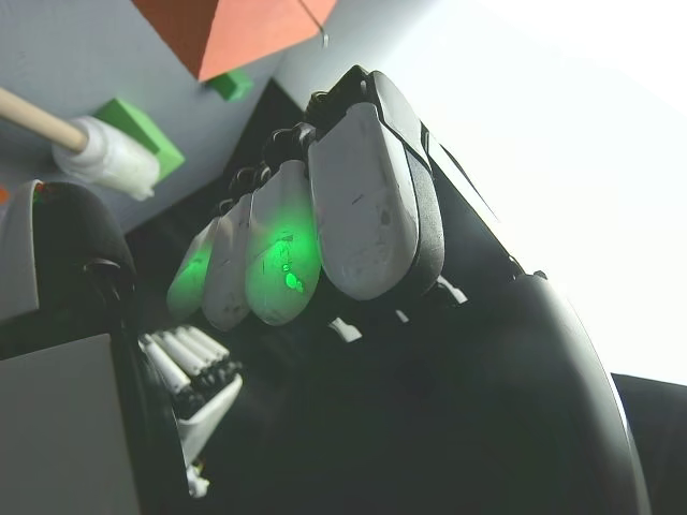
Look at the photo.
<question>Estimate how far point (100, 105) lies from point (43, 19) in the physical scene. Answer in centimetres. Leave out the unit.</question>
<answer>13.0</answer>
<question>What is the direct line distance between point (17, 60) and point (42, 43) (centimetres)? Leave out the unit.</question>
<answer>2.0</answer>
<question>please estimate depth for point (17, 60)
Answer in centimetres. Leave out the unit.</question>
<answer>23.5</answer>
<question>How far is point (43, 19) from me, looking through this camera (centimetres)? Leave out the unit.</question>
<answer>22.4</answer>
